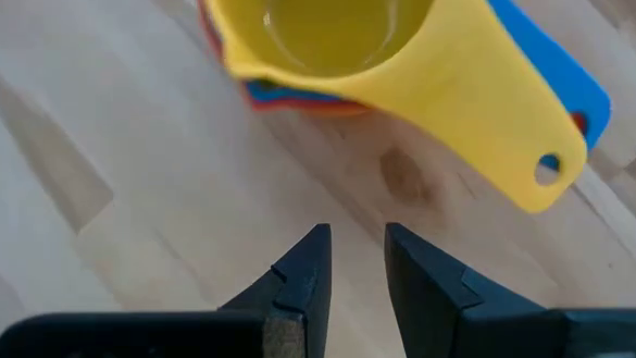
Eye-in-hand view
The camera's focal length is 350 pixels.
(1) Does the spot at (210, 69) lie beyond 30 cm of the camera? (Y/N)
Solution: N
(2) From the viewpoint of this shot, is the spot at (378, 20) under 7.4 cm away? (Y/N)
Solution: N
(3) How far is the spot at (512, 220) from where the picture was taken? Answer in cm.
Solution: Depth: 15.9 cm.
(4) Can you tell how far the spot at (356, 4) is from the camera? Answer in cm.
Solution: The camera is 13.5 cm from the spot at (356, 4).
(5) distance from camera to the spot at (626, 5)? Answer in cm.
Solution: It's about 14.6 cm away.
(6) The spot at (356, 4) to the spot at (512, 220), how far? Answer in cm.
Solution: The distance is about 11.6 cm.
